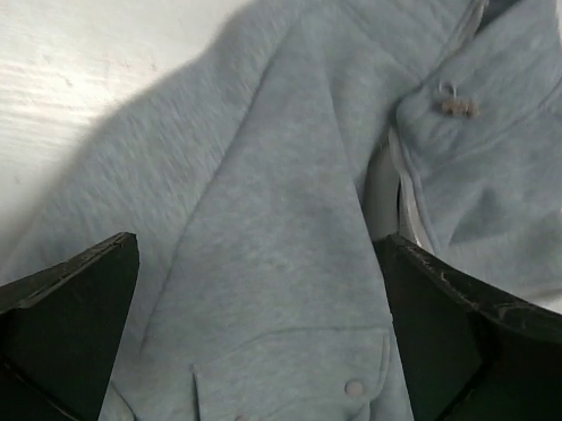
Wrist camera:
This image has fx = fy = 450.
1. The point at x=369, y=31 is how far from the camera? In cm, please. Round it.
34
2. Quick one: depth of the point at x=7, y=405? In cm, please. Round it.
8
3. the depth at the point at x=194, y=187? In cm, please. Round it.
27
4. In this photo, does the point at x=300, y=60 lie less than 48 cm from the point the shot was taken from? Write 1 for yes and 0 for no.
1
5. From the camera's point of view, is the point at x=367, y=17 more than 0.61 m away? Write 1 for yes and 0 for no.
0
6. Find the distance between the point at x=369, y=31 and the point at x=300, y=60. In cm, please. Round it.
7
